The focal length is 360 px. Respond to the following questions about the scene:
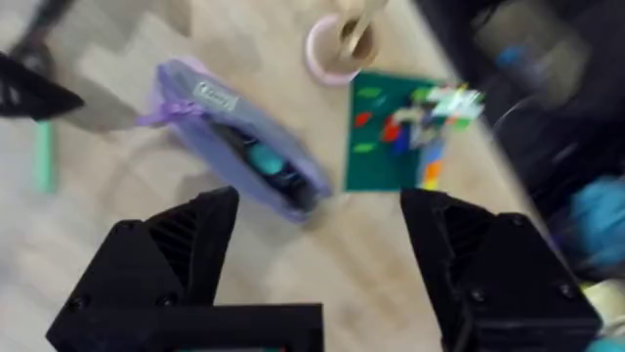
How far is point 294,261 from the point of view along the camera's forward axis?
473 millimetres

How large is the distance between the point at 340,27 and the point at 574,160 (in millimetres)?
2054

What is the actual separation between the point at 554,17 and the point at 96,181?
7.098 ft

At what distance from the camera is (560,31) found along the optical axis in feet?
5.480

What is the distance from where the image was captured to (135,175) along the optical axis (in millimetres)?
389

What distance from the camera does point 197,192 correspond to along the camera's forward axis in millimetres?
416

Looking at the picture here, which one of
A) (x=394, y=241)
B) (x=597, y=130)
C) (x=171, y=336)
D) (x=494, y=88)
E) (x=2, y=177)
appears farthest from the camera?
(x=597, y=130)

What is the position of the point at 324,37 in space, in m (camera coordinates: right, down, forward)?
(0.009, -0.152, 0.406)

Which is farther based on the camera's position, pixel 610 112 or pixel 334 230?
pixel 610 112

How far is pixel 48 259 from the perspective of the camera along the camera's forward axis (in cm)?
36.6

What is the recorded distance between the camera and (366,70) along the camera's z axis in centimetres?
48.0

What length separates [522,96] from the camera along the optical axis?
1.752 m

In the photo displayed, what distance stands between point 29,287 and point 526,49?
73.34 inches

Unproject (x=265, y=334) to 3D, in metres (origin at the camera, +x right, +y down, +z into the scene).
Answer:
(-0.014, 0.044, 0.095)

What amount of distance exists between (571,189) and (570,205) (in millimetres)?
100

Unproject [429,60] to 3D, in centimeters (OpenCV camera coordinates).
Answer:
(16.2, -16.0, 51.6)

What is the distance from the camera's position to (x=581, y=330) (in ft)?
0.327

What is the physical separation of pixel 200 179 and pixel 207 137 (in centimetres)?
10.0

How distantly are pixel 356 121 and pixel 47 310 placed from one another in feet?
1.334

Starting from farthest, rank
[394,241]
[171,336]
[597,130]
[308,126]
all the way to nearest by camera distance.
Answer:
[597,130] → [394,241] → [308,126] → [171,336]

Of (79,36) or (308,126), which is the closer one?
(79,36)

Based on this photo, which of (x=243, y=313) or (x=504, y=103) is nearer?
(x=243, y=313)

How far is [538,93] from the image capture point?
1740 mm
